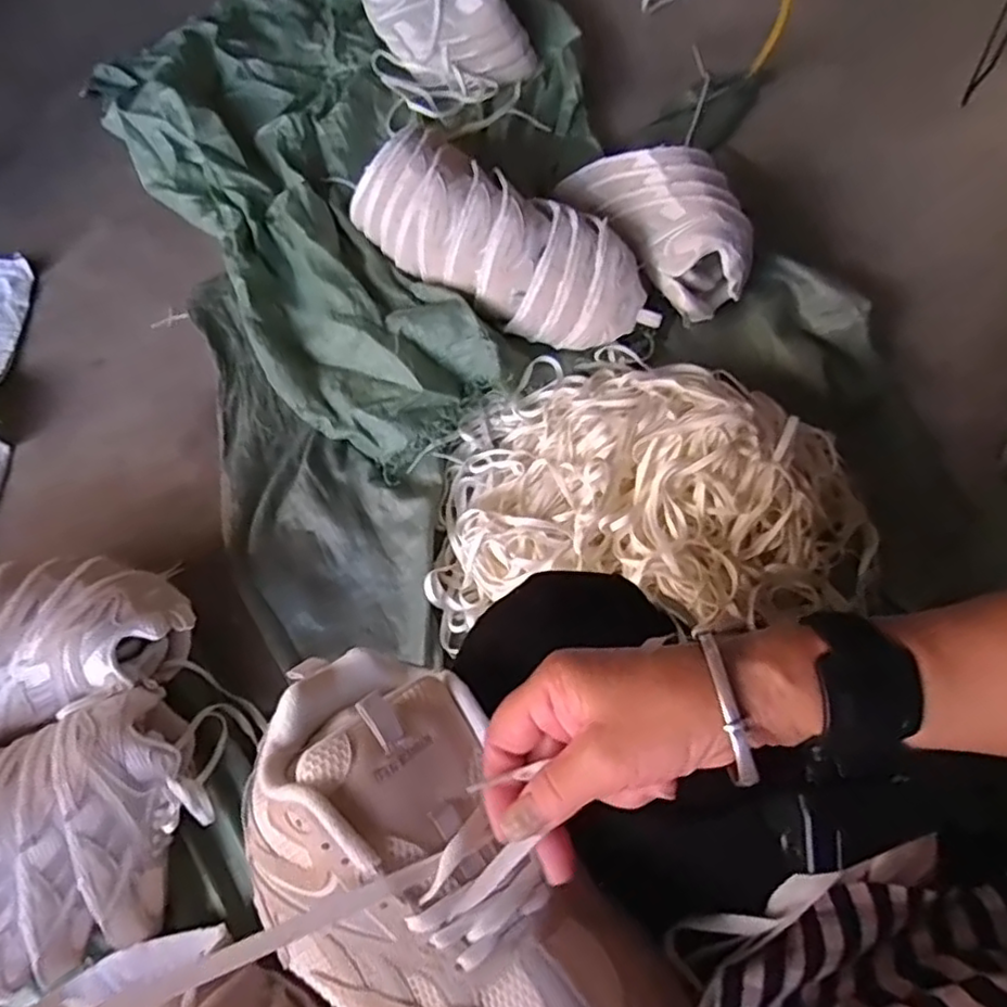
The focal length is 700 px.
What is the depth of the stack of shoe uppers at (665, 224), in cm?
92.1
